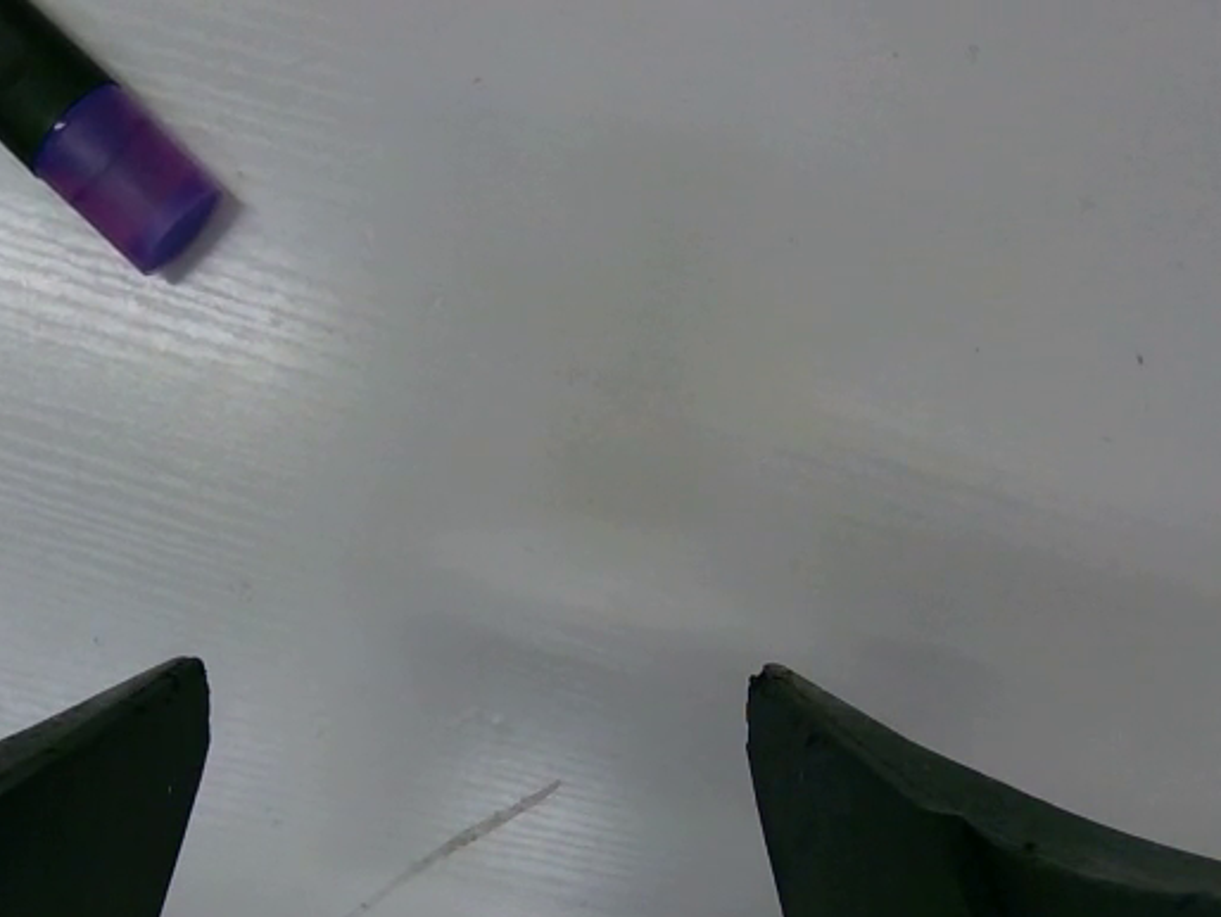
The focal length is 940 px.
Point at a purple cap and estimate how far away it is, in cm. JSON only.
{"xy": [122, 172], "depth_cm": 20.2}
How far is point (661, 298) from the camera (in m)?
0.223
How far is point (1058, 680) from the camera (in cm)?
24.2
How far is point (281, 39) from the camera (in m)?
0.212
